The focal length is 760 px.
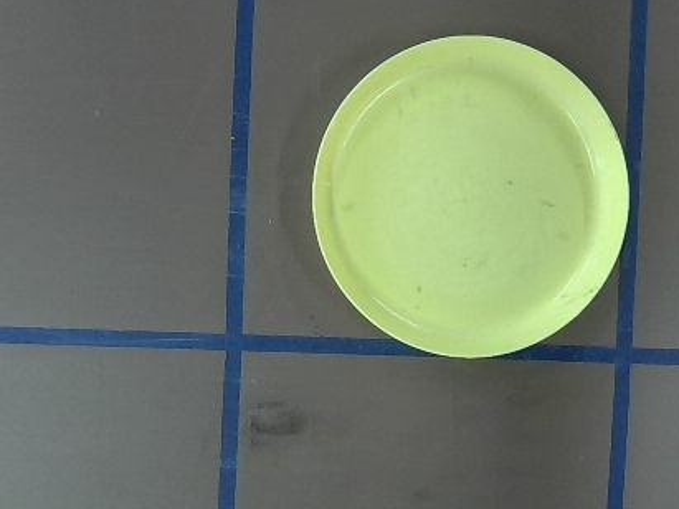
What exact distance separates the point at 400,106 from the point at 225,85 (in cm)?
10.3

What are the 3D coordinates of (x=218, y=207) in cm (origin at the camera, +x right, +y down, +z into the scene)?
(-7.1, -2.8, 44.8)

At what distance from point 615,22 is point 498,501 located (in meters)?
0.30

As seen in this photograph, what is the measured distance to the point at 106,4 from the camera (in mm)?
443

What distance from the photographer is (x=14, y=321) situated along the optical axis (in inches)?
17.28

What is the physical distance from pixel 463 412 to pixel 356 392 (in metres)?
0.07

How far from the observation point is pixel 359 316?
455 millimetres

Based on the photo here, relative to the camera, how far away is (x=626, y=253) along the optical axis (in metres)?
0.47

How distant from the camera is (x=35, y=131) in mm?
440

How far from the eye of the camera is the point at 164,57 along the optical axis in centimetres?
44.5

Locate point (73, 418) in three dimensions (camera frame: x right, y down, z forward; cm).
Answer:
(-15.6, 9.6, 44.2)

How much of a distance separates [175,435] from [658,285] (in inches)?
12.00

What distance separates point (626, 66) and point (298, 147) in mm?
204

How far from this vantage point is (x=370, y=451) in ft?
1.49

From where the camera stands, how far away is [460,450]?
18.10 inches

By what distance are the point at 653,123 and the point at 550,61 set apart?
0.08 meters

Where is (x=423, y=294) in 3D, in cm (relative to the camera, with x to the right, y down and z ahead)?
(5.0, 2.4, 45.3)

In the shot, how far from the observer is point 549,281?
1.502 feet
